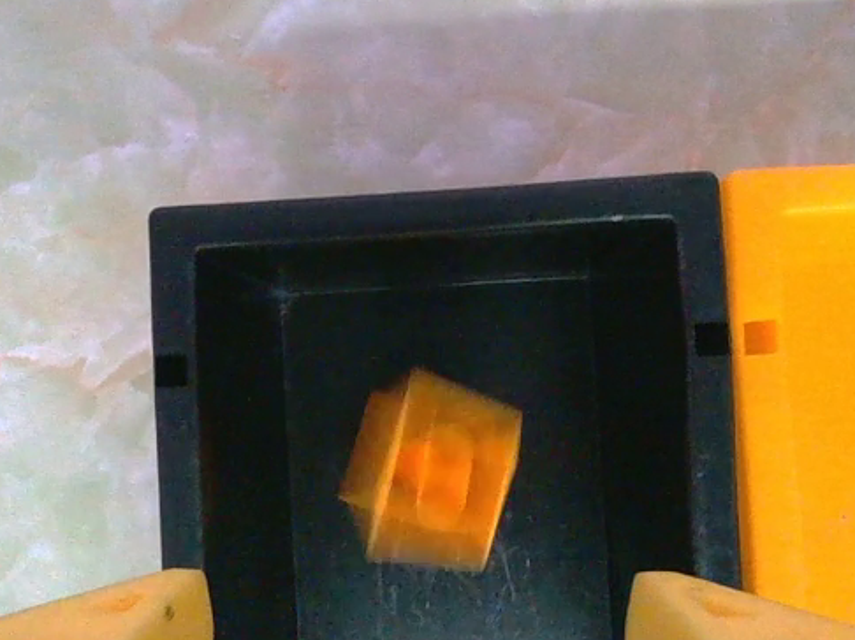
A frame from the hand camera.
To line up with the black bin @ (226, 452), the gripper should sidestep left.
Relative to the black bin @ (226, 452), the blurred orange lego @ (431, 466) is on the right in the image.
